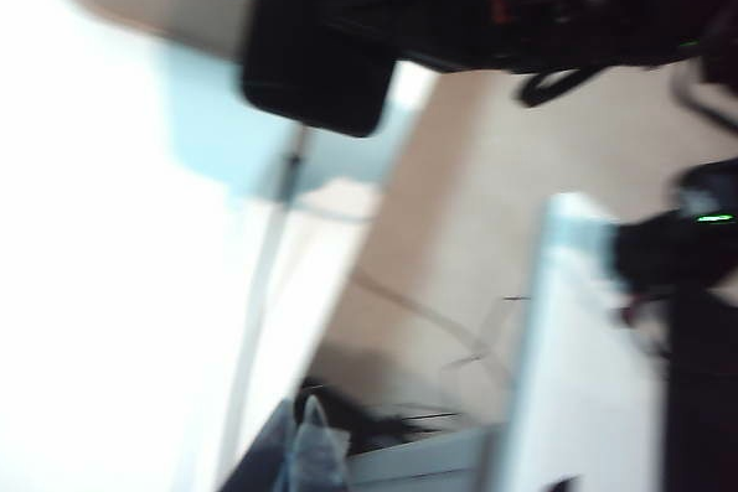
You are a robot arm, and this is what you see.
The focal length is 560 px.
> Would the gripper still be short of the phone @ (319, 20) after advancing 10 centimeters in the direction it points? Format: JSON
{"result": true}
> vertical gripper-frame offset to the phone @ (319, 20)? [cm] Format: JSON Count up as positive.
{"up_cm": 2.1}
